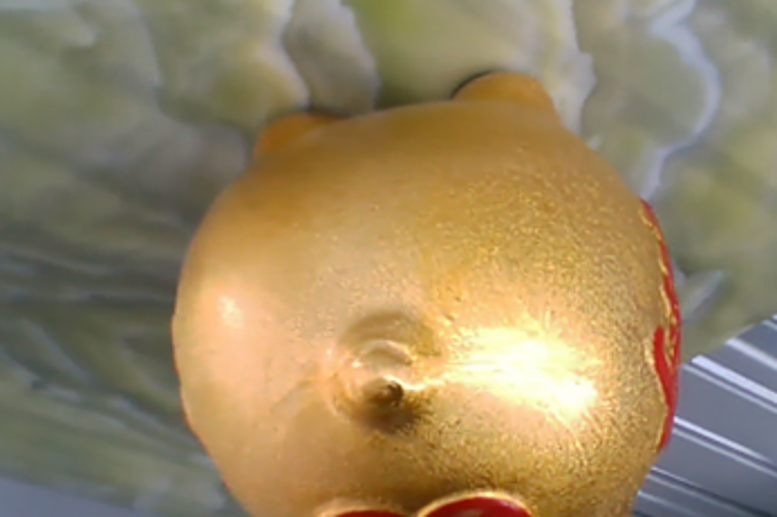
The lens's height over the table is 21.0 cm.
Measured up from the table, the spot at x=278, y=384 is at 9.9 cm.
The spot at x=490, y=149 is 5.2 cm above the table.
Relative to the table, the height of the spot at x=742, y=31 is 0.0 cm.
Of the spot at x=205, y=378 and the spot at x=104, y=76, the spot at x=104, y=76 is lower.
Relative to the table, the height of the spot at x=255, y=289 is 7.9 cm.
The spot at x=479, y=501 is 11.9 cm above the table.
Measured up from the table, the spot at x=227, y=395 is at 9.5 cm.
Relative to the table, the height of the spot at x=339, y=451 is 11.2 cm.
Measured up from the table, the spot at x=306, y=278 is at 8.1 cm.
